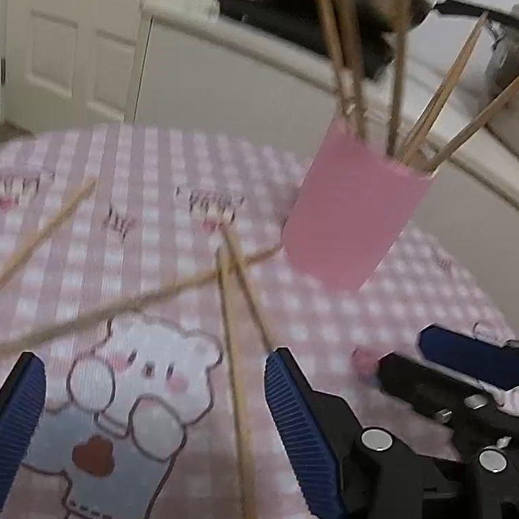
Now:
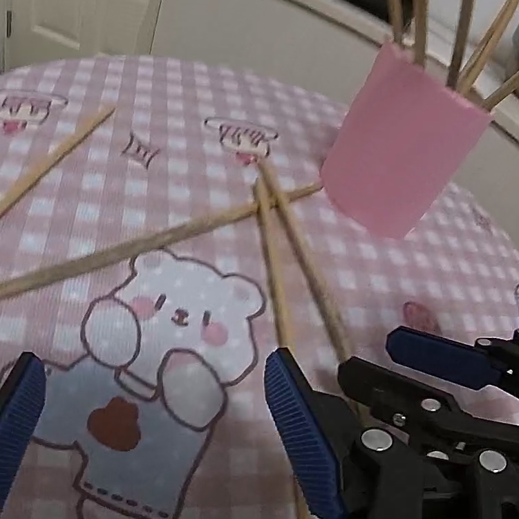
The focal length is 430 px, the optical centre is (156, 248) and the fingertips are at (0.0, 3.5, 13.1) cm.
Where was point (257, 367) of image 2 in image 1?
[212, 408]
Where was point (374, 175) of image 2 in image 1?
[325, 238]
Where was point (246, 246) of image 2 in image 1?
[208, 307]
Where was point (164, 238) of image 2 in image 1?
[137, 302]
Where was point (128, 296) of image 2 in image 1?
[105, 352]
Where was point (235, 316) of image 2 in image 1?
[195, 367]
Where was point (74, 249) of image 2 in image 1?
[61, 313]
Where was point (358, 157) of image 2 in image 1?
[313, 220]
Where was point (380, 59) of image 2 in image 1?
[329, 132]
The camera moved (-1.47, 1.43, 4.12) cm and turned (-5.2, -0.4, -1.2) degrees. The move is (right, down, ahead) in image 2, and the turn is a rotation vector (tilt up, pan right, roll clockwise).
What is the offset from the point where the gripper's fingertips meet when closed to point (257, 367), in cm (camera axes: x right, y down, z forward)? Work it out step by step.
In image 1: (212, 408)
Lens distortion: small
Without the rotation = (212, 408) rotated by (5.2, 0.4, 1.2) degrees = (211, 366)
Disparity in x = 211 - 257 = -46 px
Pixels from centre = 211 - 156 = 55 px
Depth = (focal length * move right - pixels from centre * move ahead) / disparity = (430 * (-1.47) - 55 * 4.12) / (-46) = (-632.1 - 226.6) / (-46) = -858.7 / (-46) = 18.7 cm
Right of the camera ~ 4.6 cm
Down from the camera ~ 5.4 cm
Offset = (right, down, depth) - fingertips = (4.6, 5.4, 18.7) - (0.0, 3.5, 13.1) = (4.6, 1.9, 5.6) cm
If I closed now, would that point be between the fingertips? no
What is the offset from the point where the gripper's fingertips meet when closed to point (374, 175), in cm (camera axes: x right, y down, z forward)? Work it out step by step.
In image 1: (325, 238)
Lens distortion: too large to triangulate
Depth ~ 23.4 cm
Right of the camera ~ 13.3 cm
Down from the camera ~ -4.4 cm
Offset = (right, down, depth) - fingertips = (13.3, -4.4, 23.4) - (0.0, 3.5, 13.1) = (13.3, -7.9, 10.3) cm
If I closed now, would that point be between the fingertips? no
